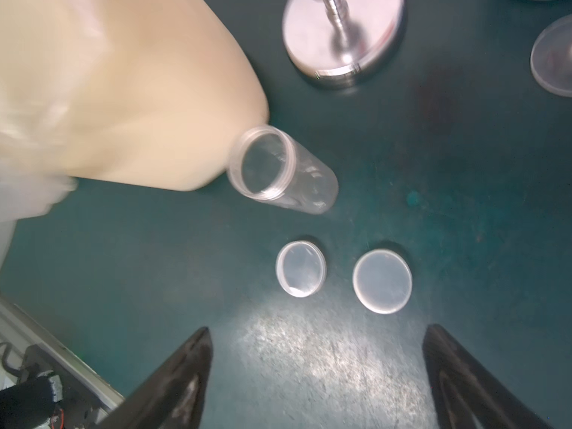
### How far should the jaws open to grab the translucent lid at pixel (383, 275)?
about 56 mm

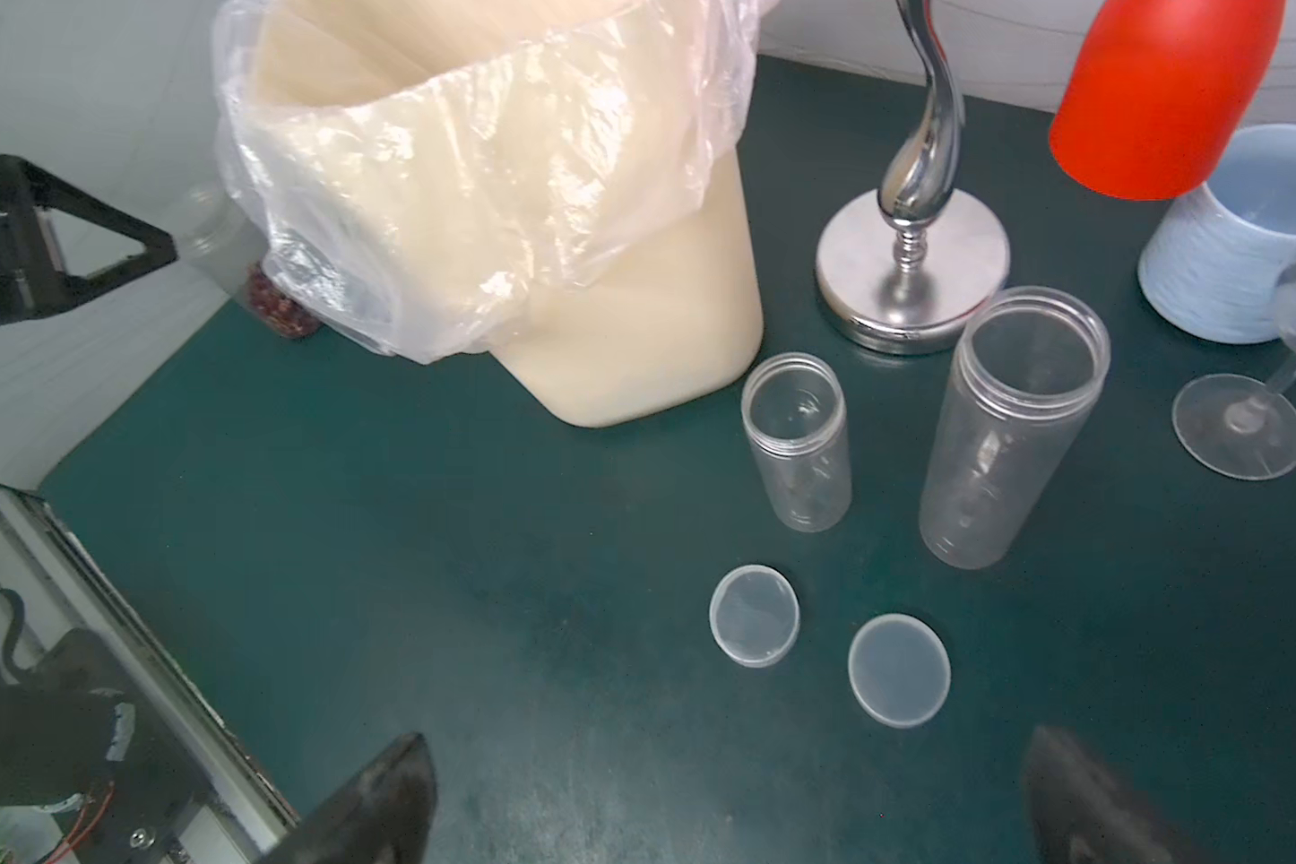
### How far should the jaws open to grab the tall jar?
about 56 mm

